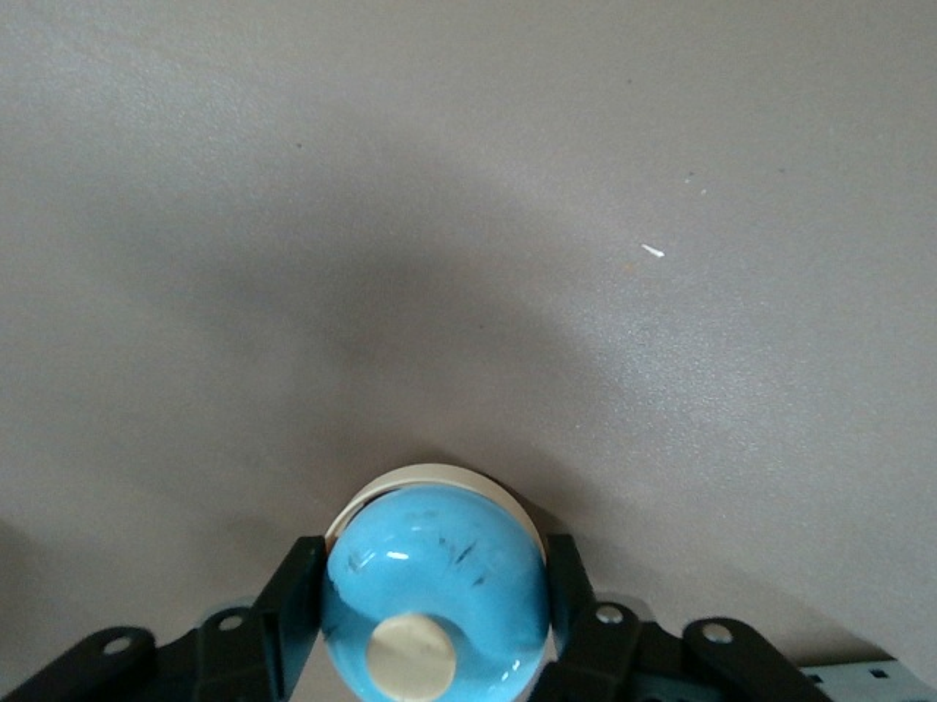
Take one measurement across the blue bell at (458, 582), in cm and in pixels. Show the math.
Actual size: about 5.4 cm
Edge pixels: (324, 582), (546, 582)
Apparent size = 546 - 324 = 222 px
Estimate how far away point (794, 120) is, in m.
0.150
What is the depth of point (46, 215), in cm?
16.4
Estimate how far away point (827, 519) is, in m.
0.157
